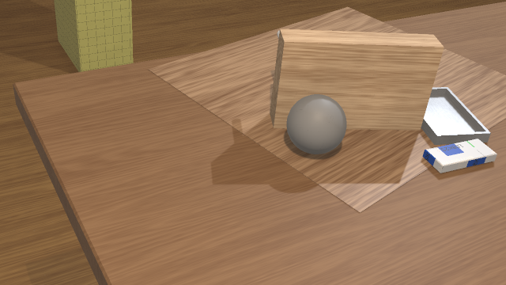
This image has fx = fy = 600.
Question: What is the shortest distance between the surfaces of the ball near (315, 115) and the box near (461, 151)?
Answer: 0.083m

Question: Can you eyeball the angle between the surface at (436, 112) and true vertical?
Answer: 90 degrees

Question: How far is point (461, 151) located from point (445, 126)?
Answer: 0.056m

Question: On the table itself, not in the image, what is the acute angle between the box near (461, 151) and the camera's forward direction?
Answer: 63 degrees

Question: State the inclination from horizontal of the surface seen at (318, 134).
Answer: 78 degrees

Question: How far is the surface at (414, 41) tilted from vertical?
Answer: 90 degrees

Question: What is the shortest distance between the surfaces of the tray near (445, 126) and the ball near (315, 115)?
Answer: 0.102m

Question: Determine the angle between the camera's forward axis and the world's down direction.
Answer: 56 degrees

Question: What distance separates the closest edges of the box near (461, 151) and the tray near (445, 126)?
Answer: 0.005m

